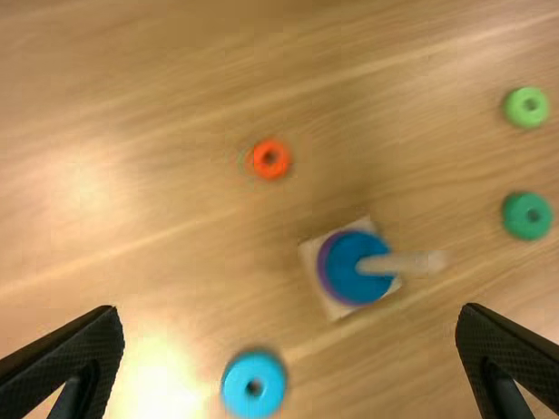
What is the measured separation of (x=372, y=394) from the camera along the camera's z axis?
1.213 ft

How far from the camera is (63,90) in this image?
15.11 inches

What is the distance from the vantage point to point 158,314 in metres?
0.36

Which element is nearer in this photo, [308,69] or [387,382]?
[387,382]

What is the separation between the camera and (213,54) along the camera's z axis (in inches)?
16.23

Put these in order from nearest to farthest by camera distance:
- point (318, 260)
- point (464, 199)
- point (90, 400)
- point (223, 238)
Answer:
point (90, 400)
point (318, 260)
point (223, 238)
point (464, 199)

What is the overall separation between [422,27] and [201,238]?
389 mm

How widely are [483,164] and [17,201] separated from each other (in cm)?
52.4

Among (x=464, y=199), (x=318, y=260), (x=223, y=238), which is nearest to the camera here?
(x=318, y=260)

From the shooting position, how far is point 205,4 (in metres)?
0.42

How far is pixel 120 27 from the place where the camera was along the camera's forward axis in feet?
1.32

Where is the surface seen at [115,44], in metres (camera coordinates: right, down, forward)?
(-0.186, -0.187, 0.400)

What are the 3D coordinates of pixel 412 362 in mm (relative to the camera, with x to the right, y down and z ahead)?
(144, 165, 380)

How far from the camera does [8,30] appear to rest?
1.270 feet

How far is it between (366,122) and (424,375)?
11.44 inches

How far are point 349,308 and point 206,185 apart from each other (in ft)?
0.66

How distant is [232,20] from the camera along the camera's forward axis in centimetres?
42.3

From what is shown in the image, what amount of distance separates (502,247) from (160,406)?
414 mm

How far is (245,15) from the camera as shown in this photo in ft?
1.40

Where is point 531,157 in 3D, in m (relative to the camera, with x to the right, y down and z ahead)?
(0.322, -0.067, 0.443)

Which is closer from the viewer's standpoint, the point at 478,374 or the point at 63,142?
the point at 478,374

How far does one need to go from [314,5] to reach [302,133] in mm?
173

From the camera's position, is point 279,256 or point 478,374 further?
point 279,256
